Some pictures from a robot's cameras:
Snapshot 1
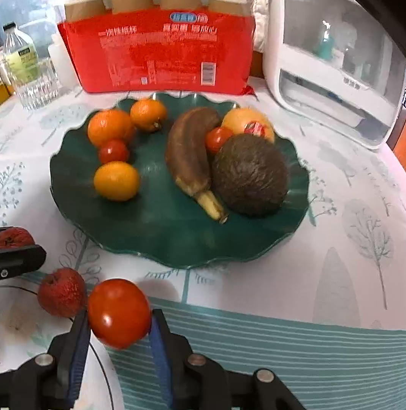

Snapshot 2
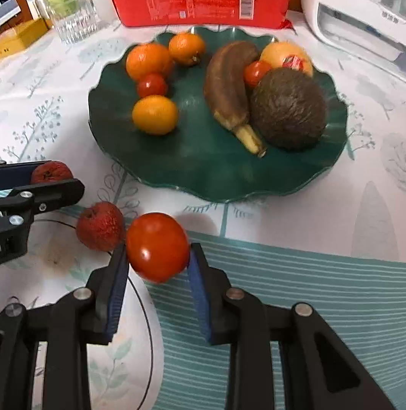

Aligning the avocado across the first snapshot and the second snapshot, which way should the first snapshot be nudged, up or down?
up
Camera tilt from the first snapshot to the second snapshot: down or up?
down
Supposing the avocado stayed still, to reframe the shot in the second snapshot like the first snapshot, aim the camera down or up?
up
